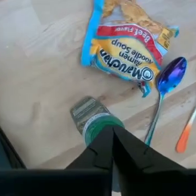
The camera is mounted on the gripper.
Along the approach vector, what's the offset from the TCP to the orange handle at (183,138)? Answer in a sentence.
The along-axis distance from the fingertips to the orange handle at (183,138) works out to 19.3 centimeters.

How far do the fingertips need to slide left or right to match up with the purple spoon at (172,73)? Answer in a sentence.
For the fingers to line up with the purple spoon at (172,73), the hand should shift 11.5 centimeters to the right.

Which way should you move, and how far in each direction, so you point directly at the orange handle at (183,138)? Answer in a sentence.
The planar move that aligns the end effector with the orange handle at (183,138) is 16.0 centimeters to the right and 12.8 centimeters down.

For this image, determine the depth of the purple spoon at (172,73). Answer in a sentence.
The camera sees the purple spoon at (172,73) at a depth of 27.9 centimeters.

